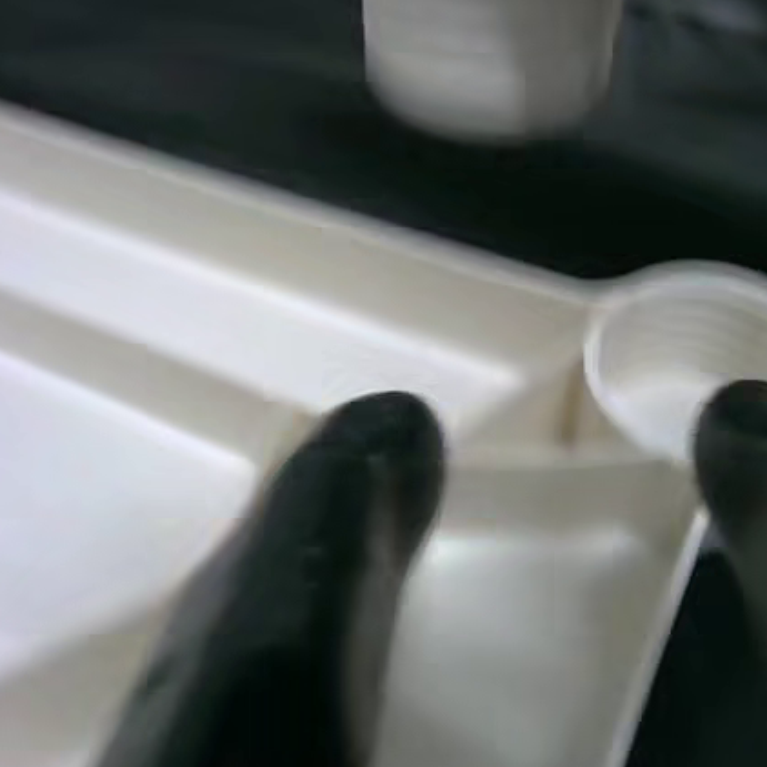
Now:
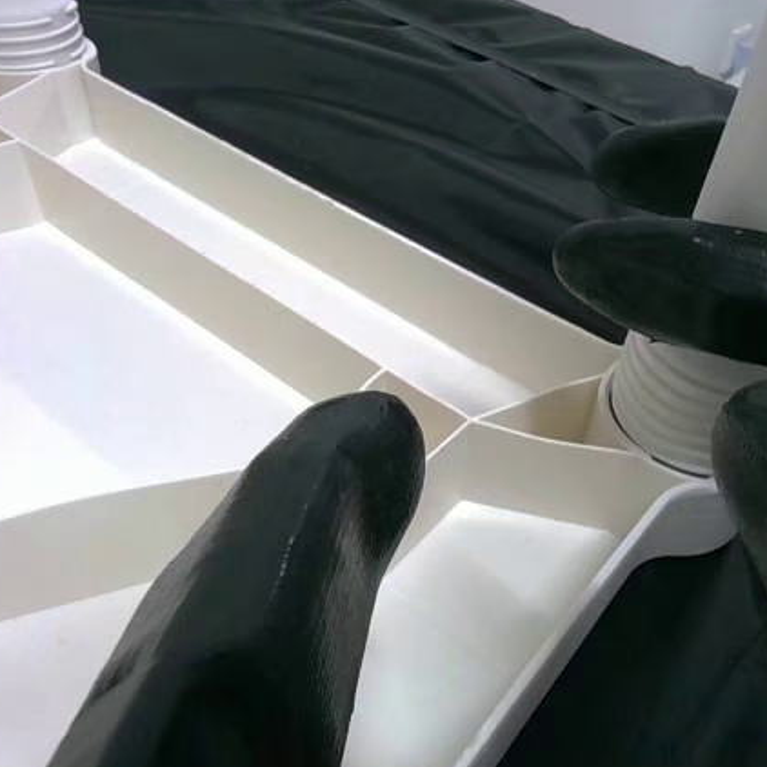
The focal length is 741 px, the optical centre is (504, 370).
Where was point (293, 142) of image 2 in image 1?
[106, 81]
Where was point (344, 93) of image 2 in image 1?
out of view
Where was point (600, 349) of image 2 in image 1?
[576, 297]
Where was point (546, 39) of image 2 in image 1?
out of view
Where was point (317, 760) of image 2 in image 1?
on the gripper
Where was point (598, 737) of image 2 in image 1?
out of view
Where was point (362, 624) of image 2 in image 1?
on the gripper
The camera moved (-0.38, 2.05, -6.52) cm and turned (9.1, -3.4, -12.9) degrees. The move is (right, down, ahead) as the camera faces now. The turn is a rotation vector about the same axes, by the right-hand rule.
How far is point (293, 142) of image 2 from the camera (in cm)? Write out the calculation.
Match in image 1: (106, 81)
Lens distortion: small
With the camera's turn undone = (106, 81) rotated by (-9.1, 3.4, 12.9) degrees = (235, 146)
Shift in x = 235 - 293 = -58 px
Pixels from centre = 235 - 504 = -269 px
Depth = (focal length * move right - pixels from centre * move ahead) / shift = (741 * (-0.38) - (-269) * (-6.52)) / (-58) = (-281.58 - 1753.88) / (-58) = -2035.46 / (-58) = 35.1 cm
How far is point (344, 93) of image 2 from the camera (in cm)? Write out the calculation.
Match in image 1: out of view, so can't triangulate
Depth: about 40.0 cm
